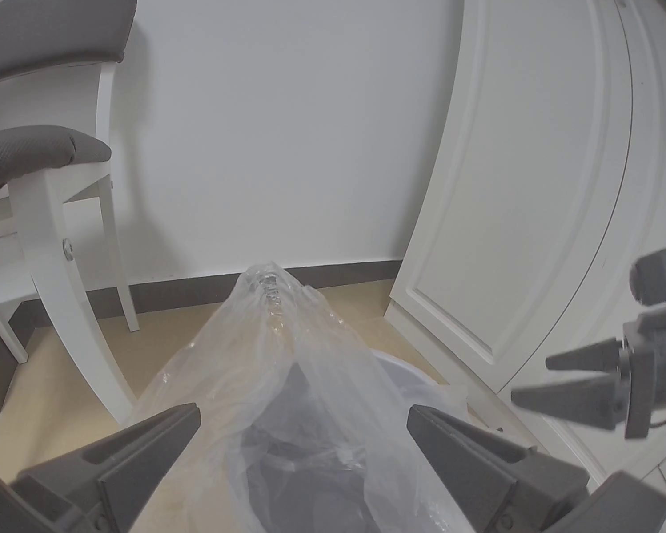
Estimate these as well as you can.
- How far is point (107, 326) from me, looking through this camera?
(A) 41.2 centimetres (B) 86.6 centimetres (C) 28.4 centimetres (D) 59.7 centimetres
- (A)
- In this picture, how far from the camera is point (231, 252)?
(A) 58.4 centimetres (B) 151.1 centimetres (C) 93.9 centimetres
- (A)
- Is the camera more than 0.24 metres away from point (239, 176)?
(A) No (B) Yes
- (B)
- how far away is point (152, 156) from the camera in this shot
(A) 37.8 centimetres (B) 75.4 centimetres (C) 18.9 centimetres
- (A)
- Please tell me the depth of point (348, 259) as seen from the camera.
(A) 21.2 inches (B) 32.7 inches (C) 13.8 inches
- (B)
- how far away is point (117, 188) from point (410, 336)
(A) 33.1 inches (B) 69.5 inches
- (A)
